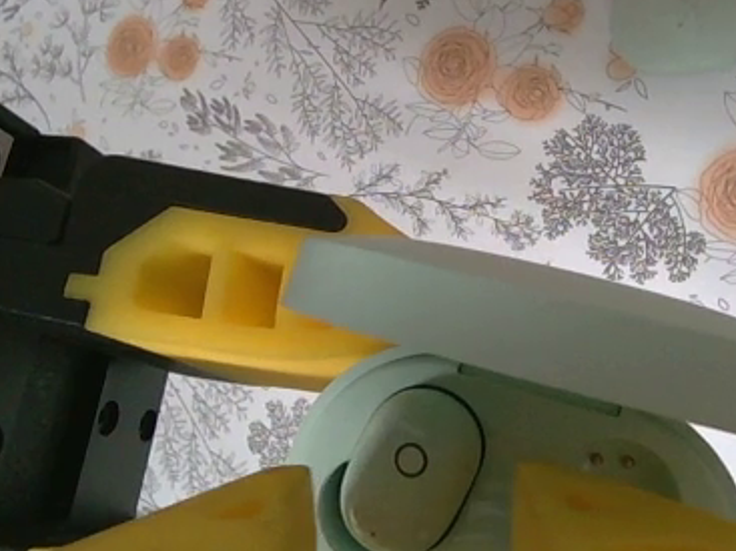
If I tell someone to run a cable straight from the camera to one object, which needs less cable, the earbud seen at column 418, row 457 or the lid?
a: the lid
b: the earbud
a
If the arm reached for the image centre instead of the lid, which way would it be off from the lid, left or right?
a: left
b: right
a
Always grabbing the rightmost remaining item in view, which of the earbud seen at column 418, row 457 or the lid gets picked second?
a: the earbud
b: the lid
a
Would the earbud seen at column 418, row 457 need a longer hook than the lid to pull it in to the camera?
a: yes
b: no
a
